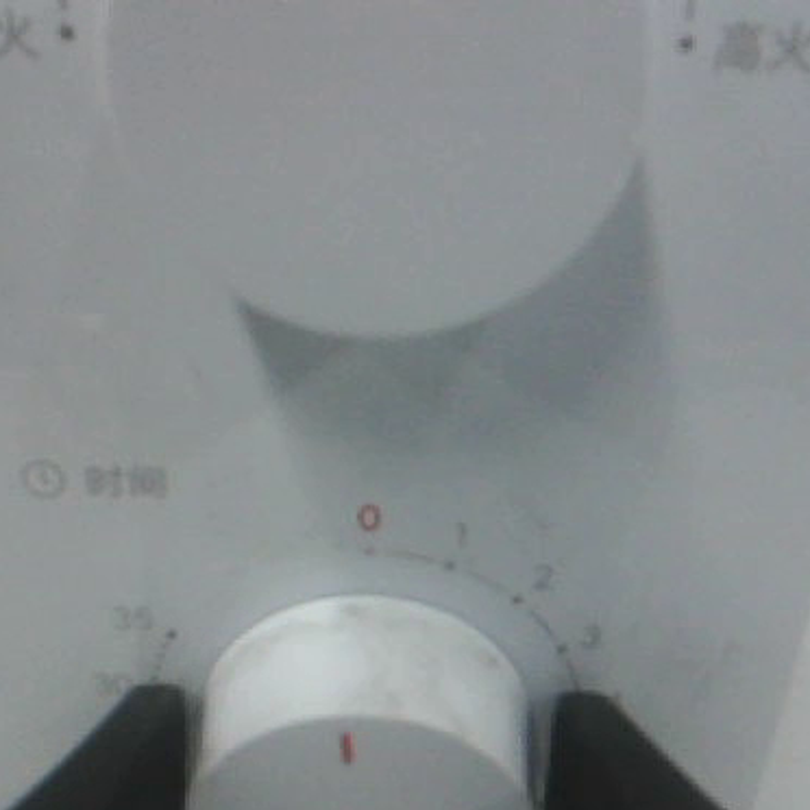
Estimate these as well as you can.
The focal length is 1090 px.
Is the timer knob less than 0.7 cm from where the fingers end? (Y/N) N.
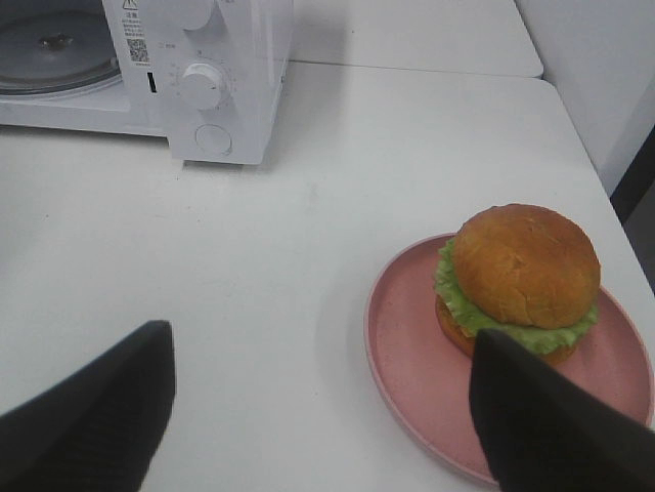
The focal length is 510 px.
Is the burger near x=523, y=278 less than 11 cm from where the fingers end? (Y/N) N.
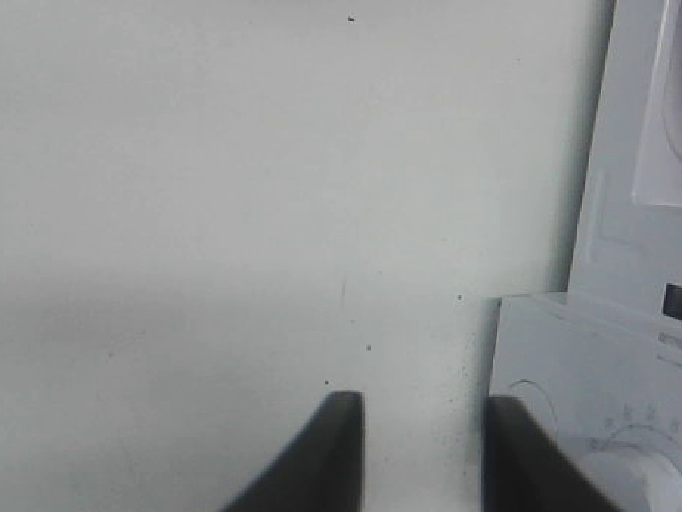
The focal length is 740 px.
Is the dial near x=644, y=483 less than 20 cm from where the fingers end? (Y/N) Y.
